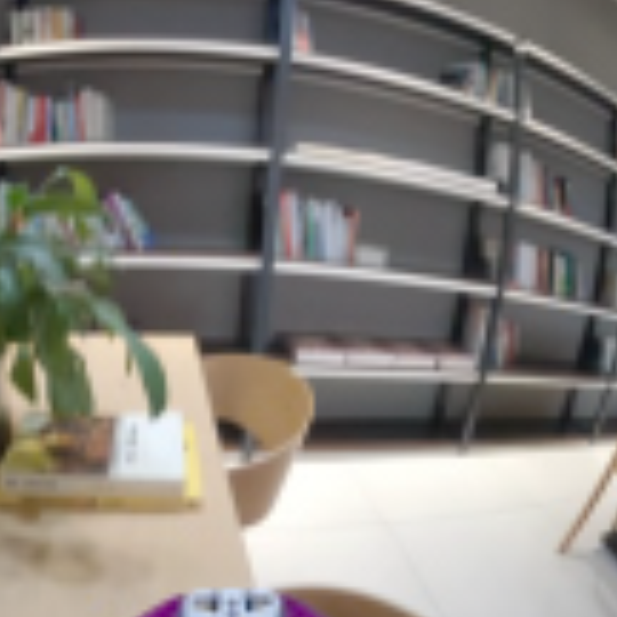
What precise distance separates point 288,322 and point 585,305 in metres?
1.607

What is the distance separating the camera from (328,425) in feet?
7.753

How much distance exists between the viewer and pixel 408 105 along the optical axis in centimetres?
217.5

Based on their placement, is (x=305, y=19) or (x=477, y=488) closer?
(x=305, y=19)

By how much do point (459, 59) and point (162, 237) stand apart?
1.683m

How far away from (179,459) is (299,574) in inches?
42.54

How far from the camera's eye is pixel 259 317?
1.918 metres

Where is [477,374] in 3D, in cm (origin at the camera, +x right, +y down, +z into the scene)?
(81.0, 28.0, 228.1)

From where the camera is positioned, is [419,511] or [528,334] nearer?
[419,511]

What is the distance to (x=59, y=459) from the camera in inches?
18.60

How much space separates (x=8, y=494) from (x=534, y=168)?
2424 mm

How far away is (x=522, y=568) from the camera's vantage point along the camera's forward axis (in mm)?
1496

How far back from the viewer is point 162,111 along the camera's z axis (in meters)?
1.898

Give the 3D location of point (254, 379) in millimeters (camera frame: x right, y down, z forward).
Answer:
(-113, 149, 1043)

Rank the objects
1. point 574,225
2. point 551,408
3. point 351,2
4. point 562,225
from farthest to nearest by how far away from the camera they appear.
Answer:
point 551,408, point 562,225, point 574,225, point 351,2

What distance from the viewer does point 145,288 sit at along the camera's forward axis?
2.072 m

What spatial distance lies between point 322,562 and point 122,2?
229.2 cm

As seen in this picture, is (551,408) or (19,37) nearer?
(19,37)

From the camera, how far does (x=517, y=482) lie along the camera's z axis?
210.8 cm

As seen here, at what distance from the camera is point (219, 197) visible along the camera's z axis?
206.7cm

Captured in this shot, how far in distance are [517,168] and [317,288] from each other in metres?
1.099

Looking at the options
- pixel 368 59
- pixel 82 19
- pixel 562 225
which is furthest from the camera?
pixel 562 225

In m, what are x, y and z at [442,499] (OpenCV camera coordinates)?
(0.576, 0.753, 1.902)
